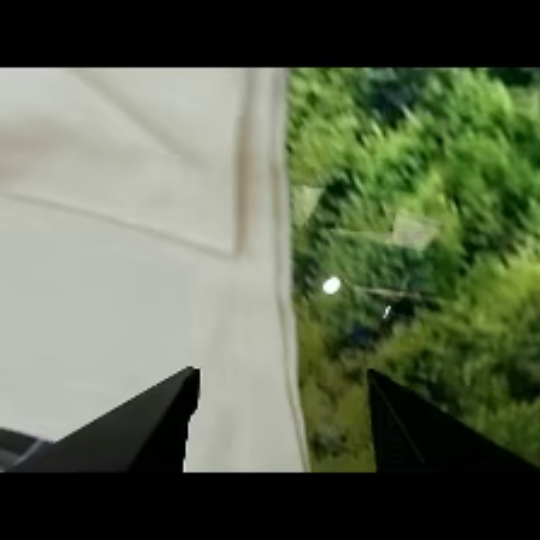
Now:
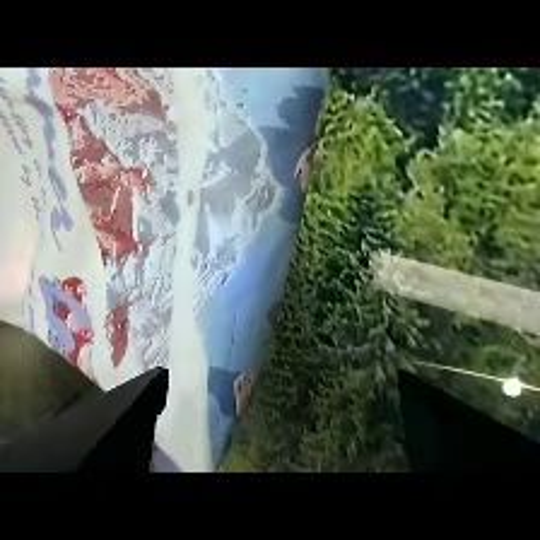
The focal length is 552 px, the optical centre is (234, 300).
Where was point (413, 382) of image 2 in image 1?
on the gripper
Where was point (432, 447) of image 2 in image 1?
on the gripper
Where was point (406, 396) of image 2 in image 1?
on the gripper
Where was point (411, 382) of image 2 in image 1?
on the gripper
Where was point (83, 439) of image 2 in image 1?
on the gripper
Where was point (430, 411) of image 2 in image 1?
on the gripper
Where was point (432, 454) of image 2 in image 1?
on the gripper
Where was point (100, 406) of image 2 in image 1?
on the gripper
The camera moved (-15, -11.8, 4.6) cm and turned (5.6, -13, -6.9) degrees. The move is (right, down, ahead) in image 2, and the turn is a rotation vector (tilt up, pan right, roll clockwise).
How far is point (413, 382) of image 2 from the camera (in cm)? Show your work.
In image 1: it moves with the camera, so can't triangulate
Depth by eye ≈ 15.4 cm
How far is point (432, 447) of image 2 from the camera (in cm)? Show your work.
In image 1: it moves with the camera, so can't triangulate
Depth by eye ≈ 13.8 cm
